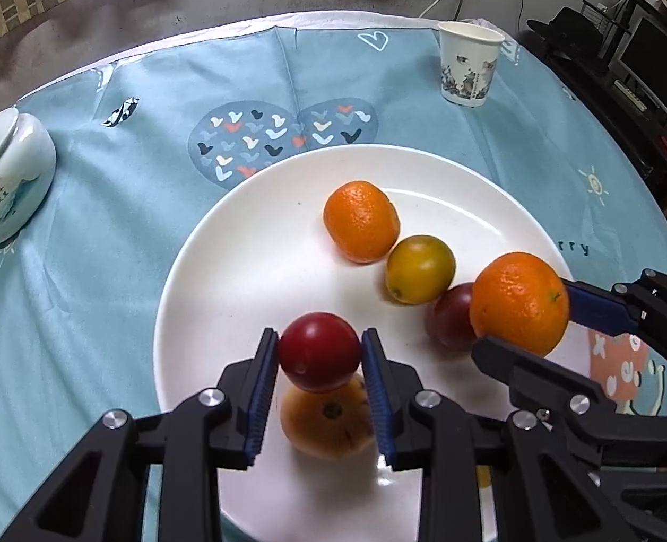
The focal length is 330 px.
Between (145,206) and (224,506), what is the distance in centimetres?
20.6

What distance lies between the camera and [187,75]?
28.9 centimetres

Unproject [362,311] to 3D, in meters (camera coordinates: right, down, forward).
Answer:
(0.017, 0.024, 0.189)

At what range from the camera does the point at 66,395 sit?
5.76 inches

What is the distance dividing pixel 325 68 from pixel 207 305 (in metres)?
0.276

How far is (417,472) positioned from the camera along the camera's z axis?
0.149 m

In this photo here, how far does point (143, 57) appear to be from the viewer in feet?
1.005

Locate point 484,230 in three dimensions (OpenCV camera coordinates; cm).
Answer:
(10.7, -2.7, 21.2)

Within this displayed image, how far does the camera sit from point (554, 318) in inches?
3.91

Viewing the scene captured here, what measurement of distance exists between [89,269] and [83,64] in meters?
0.890

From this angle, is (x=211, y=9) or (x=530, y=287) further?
(x=211, y=9)

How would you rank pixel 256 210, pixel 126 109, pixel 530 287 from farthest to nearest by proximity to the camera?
1. pixel 126 109
2. pixel 256 210
3. pixel 530 287

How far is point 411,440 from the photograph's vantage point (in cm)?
7.0

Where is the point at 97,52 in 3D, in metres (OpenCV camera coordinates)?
(-0.660, -0.606, 0.576)

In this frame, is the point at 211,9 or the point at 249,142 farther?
the point at 211,9

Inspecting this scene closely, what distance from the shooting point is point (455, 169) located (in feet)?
0.690

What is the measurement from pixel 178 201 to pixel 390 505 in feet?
0.792

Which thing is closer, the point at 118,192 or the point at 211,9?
the point at 118,192

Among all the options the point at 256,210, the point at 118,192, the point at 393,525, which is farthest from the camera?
the point at 118,192

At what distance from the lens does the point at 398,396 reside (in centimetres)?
8.3

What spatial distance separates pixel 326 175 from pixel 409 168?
59 mm

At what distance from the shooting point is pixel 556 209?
240 millimetres

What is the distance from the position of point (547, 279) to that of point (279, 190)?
157 millimetres
